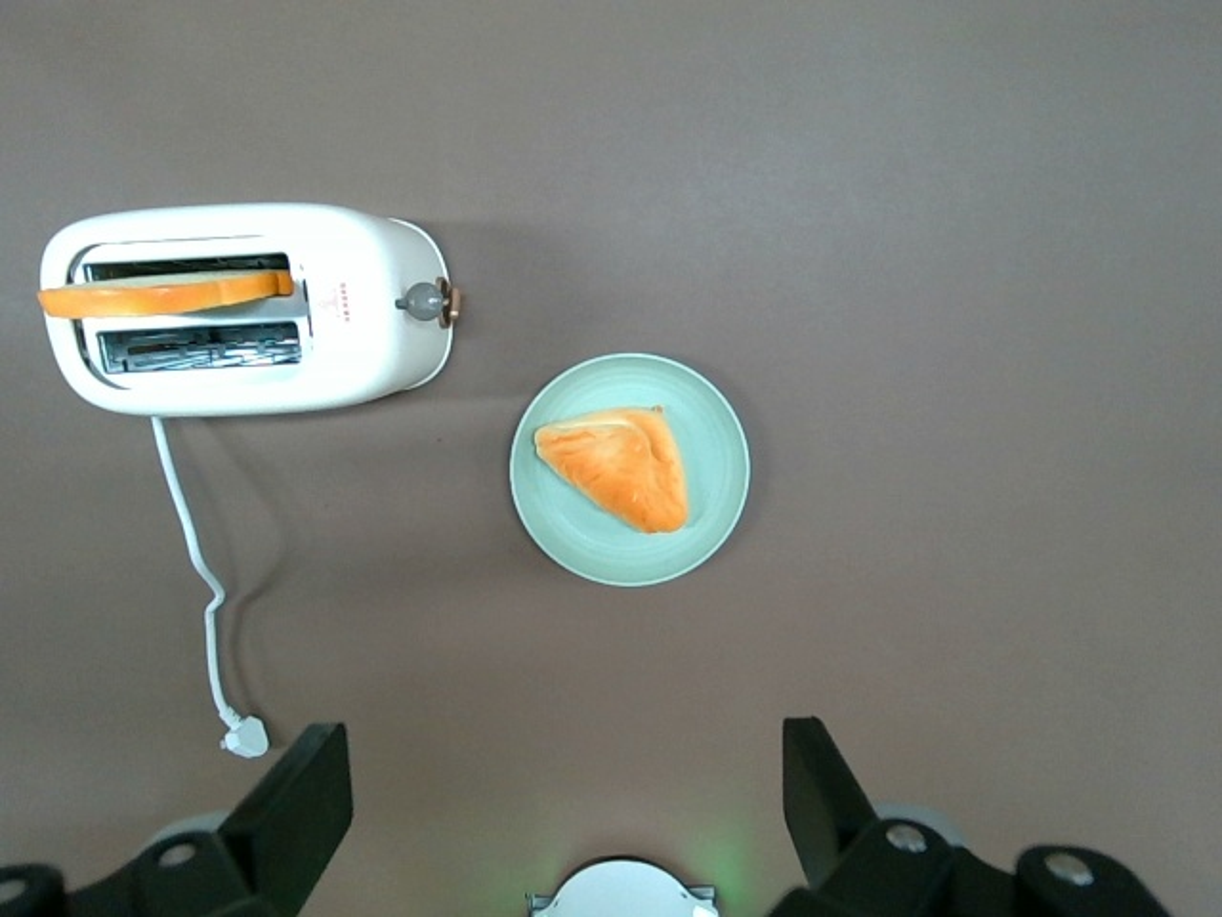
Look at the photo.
Query: Would the toaster be in the half of this photo touching the neighbouring image if the neighbour went on the right?
Result: no
Query: For the toaster to be kept by the crop, which half of the frame should be trimmed off, left or right?
Result: right
